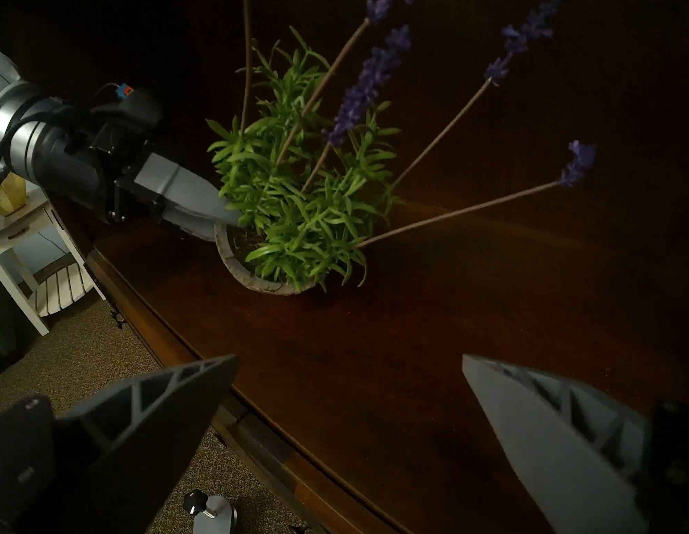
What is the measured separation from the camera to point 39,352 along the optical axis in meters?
1.46

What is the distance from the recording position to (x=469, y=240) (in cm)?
32.1

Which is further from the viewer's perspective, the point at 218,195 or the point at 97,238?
the point at 97,238

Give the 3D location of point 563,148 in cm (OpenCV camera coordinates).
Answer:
(18.4, -10.0, 26.1)

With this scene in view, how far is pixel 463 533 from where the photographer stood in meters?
0.14

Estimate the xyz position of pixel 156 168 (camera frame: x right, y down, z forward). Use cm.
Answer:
(-12.8, -6.7, 21.9)

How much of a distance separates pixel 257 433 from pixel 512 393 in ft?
0.58

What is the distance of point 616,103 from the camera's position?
0.707ft

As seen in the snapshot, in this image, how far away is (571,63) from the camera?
223 mm

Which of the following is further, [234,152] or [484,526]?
[234,152]

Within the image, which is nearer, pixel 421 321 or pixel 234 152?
pixel 234 152

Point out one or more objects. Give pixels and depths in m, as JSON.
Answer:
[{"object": "plant", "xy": [296, 217], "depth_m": 0.203}]

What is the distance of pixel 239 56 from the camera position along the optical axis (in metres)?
0.46

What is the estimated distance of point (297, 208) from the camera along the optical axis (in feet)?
0.66

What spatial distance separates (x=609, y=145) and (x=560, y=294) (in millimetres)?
125

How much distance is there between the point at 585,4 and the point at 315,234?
255 mm

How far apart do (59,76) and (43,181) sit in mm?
289

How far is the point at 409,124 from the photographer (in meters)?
0.35
